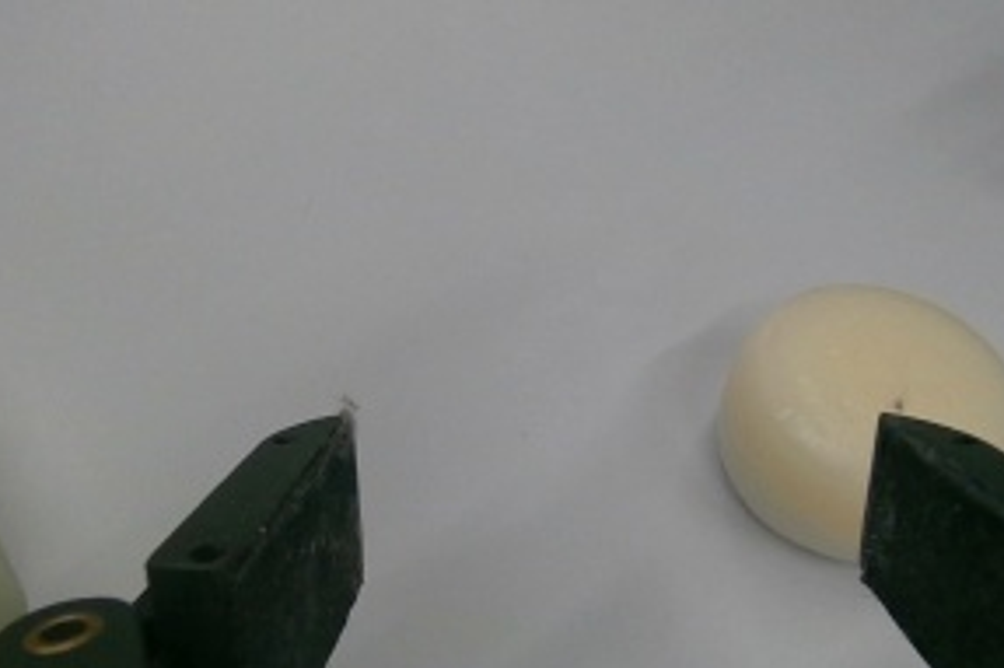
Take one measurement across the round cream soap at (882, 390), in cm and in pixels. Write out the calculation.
Actual size ≈ 6.7 cm
Endpoints: (733, 485), (972, 333)
Apparent size = √((972 − 733)² + (485 − 333)²) = 283 px
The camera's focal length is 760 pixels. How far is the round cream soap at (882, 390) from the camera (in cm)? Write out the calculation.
Distance = focal length × actual size / apparent size = 760 × 6.7 / 283 = 18.0 cm
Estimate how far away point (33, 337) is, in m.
0.214
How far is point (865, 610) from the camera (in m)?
0.177
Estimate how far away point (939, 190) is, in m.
0.266
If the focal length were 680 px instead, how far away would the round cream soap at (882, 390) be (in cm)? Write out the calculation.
Distance = focal length × actual size / apparent size = 680 × 6.7 / 283 = 16.1 cm
